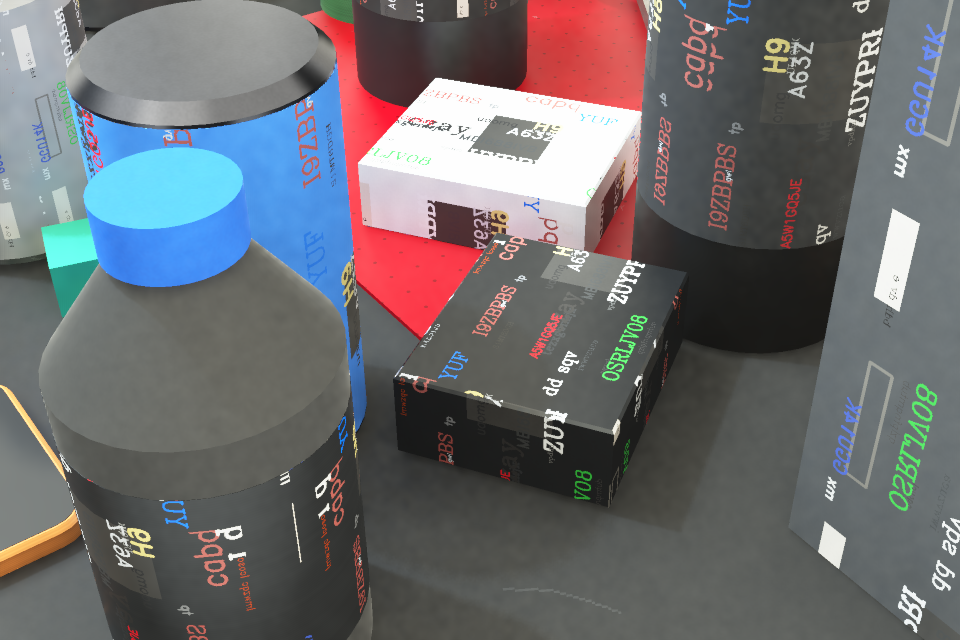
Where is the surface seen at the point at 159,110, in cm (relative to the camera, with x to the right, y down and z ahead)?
(-7.3, -4.8, 28.8)

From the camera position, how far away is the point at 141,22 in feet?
1.059

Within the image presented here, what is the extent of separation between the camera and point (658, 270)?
1.286ft

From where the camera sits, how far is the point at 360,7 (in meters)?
0.530

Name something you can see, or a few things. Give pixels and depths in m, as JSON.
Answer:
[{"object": "bottle", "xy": [206, 418], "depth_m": 0.242}]

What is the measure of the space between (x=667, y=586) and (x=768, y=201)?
11.7 cm

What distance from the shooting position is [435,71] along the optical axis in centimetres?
52.7

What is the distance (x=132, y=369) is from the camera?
242 mm

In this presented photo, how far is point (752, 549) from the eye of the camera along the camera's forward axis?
13.39 inches

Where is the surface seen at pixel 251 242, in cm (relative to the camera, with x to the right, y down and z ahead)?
(-4.6, -1.6, 25.7)

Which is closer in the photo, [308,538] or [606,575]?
[308,538]

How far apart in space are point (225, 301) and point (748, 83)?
17.4 cm

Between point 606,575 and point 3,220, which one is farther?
point 3,220

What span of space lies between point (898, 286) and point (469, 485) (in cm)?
13.7

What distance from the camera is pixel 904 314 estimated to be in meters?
0.281

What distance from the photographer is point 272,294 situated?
0.253 metres

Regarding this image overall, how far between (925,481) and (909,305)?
44 millimetres
